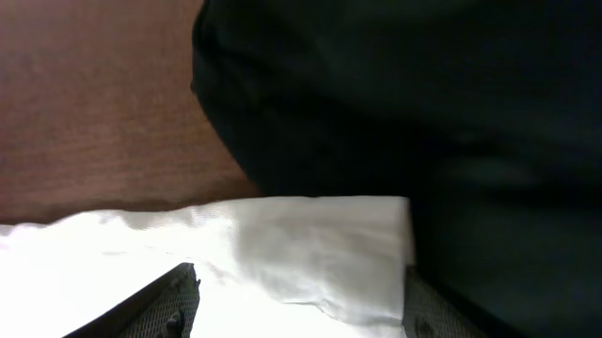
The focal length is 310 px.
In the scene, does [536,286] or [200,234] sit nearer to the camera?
[536,286]

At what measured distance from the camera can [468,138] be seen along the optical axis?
9.8 cm

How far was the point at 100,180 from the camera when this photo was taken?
14.0cm

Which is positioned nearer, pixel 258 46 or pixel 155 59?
pixel 258 46

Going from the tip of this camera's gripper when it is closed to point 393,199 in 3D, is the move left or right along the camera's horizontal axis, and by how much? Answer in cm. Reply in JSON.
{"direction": "right", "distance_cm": 3.2}

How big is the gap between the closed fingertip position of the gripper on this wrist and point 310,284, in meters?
0.014

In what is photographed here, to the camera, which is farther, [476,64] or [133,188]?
[133,188]

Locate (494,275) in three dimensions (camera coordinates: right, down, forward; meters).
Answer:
(0.063, 0.035, 0.098)

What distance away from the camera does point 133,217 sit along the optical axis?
0.134 meters

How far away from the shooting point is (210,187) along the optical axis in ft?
0.415

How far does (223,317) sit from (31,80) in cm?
14.8

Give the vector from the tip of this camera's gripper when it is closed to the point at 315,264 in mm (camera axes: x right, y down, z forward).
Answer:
(6, -1, 12)

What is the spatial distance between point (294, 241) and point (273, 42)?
0.070m

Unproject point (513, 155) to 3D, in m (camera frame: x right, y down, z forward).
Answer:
(0.068, -0.004, 0.095)

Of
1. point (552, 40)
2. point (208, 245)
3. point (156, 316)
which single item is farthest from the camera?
point (208, 245)

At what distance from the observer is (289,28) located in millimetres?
104

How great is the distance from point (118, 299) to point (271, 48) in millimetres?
130

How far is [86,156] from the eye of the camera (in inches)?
5.59

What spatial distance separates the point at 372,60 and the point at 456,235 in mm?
64

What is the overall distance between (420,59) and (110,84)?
0.431ft

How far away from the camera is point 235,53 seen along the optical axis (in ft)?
0.356

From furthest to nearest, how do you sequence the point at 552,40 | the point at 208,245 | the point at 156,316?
1. the point at 208,245
2. the point at 552,40
3. the point at 156,316

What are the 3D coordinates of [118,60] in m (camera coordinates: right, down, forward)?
(-0.082, -0.049, 0.137)

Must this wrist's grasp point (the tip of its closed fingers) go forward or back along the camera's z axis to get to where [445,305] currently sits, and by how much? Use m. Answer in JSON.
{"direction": "back", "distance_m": 0.027}

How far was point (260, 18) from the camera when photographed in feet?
0.346

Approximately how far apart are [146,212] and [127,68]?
65 millimetres

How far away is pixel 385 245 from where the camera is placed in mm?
101
